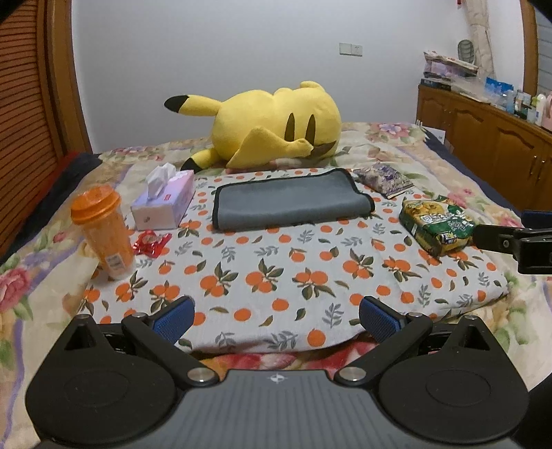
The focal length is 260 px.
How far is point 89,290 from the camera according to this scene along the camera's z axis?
326 mm

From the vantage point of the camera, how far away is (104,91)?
129.7 cm

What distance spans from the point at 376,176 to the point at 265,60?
53.65 inches

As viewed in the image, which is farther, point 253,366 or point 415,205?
point 415,205

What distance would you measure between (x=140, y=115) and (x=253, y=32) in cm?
96.2

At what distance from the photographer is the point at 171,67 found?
1.32 meters

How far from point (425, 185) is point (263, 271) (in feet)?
1.74

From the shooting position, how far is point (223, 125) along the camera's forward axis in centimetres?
65.2

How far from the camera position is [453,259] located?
1.211 feet

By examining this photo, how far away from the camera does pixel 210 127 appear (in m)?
1.63

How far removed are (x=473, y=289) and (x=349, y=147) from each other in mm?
618

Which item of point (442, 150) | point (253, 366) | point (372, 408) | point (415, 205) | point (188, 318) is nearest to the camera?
point (372, 408)

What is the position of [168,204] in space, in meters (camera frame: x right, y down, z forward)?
(-0.198, -0.062, 0.428)

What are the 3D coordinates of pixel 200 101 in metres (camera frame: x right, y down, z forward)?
(-0.223, -0.393, 0.630)

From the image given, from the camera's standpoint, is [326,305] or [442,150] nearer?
[326,305]

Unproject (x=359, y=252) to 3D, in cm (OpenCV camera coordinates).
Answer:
(12.7, 2.1, 39.2)

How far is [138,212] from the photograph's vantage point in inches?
17.03

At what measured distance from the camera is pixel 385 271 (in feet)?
1.17

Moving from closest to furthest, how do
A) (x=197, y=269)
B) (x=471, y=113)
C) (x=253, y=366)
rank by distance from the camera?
(x=253, y=366) → (x=197, y=269) → (x=471, y=113)

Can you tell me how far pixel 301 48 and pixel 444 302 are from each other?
68.02 inches

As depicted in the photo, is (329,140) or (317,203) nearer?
(317,203)

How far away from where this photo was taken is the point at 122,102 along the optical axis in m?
1.39

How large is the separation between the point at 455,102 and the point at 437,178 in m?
1.11
